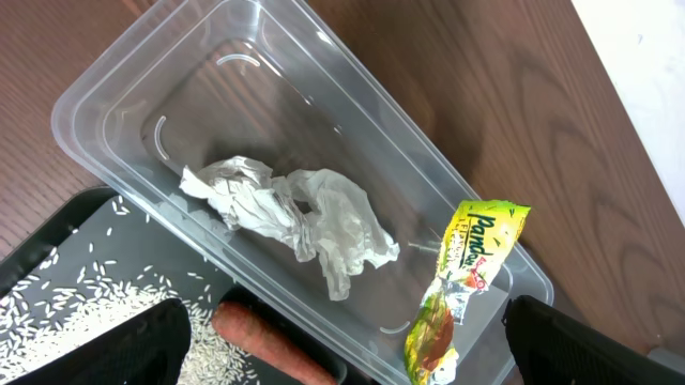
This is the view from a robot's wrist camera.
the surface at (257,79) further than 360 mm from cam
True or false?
False
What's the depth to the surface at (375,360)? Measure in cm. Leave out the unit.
23.0
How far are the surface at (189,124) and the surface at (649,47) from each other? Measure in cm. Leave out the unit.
44.2
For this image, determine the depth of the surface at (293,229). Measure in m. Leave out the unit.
0.244
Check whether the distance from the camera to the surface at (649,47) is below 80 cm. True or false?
True
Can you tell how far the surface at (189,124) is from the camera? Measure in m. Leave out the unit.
0.256
